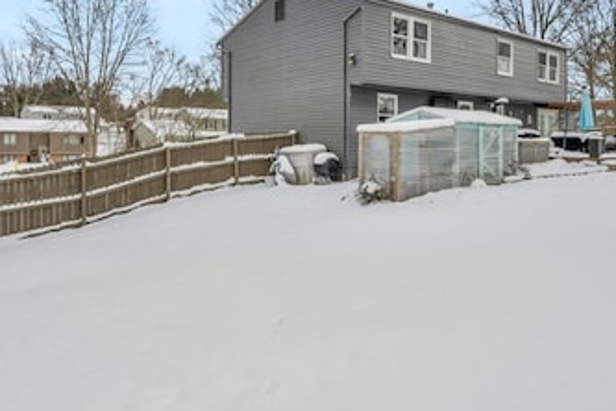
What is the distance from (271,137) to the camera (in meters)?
16.6

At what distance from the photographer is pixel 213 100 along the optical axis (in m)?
40.4

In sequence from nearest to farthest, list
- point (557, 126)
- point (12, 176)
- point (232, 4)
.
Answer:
point (12, 176) → point (557, 126) → point (232, 4)

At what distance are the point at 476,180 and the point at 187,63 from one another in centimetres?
2405

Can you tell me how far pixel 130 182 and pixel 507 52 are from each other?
603 inches

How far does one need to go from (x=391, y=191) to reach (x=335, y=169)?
13.8 ft

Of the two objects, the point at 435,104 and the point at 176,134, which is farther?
the point at 176,134

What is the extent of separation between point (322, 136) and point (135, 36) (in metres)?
13.7

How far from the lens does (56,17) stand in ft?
80.4

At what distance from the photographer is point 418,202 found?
1121 cm

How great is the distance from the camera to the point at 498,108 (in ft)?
67.4

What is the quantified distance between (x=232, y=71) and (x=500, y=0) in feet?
65.0

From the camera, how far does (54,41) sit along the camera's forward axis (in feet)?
81.3

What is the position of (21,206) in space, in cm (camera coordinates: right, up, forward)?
(-575, 6, 1121)

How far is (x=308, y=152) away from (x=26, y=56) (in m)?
33.2

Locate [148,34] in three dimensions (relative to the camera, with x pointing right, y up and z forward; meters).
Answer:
(-7.89, 8.60, 25.87)

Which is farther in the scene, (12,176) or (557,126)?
(557,126)

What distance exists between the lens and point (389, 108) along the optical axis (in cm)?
1708

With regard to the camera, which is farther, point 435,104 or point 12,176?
point 435,104

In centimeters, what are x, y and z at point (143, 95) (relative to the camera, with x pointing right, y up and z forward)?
(-900, 618, 2909)

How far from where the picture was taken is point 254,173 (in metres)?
16.3

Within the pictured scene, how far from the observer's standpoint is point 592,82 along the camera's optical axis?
31653mm

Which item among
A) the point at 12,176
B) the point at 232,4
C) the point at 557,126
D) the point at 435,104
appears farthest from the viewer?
the point at 232,4
